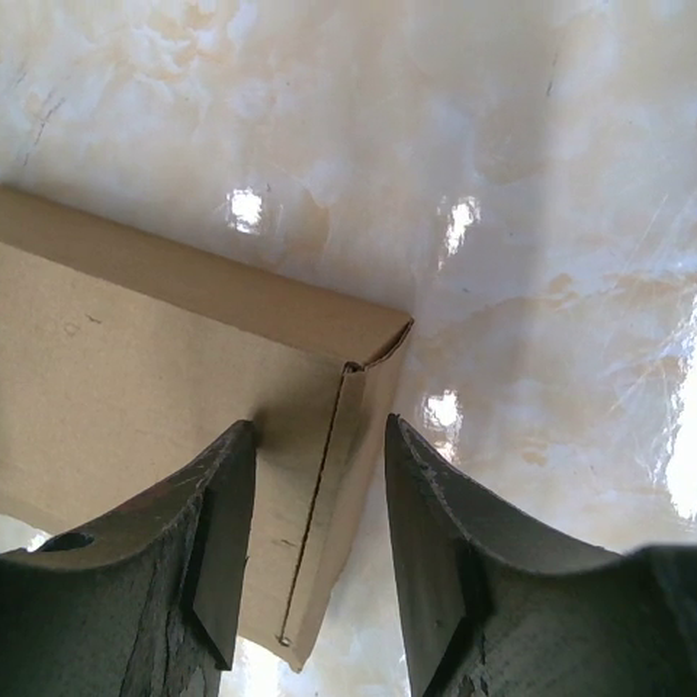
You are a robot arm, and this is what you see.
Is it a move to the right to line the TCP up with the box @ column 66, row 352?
no
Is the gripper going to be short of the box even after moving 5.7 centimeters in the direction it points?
no
